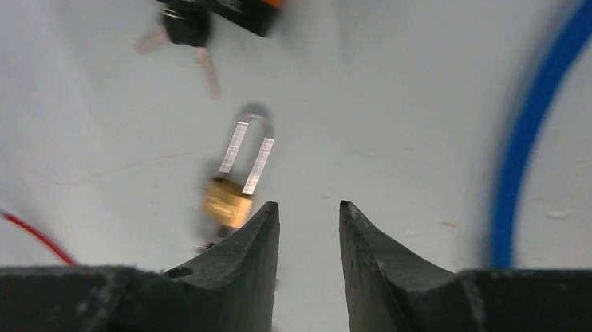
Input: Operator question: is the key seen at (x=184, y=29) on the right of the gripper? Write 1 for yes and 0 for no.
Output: 0
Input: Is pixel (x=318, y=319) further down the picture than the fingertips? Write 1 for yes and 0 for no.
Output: 1.
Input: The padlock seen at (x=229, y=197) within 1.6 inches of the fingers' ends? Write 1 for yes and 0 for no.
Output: 0
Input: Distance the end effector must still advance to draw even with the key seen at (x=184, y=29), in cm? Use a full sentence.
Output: Looking down the gripper's axis, the fingertips are behind the key seen at (x=184, y=29) by 9.7 centimeters.
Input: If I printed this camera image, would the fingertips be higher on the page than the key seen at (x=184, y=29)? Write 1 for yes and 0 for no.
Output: 0.
